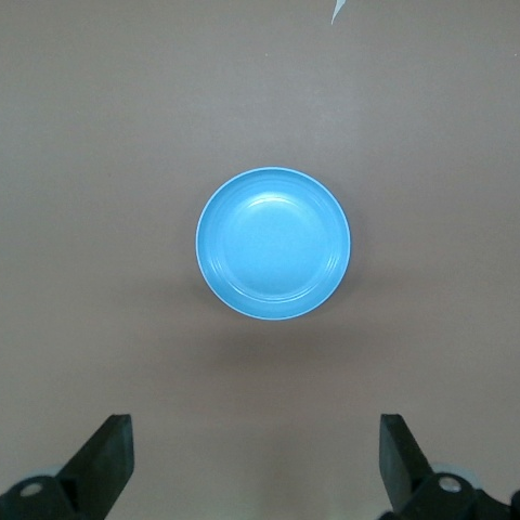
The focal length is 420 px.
> please estimate depth for the blue plate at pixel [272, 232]
approximately 549 millimetres
> Up or down in my own frame, to aim at the blue plate?
up
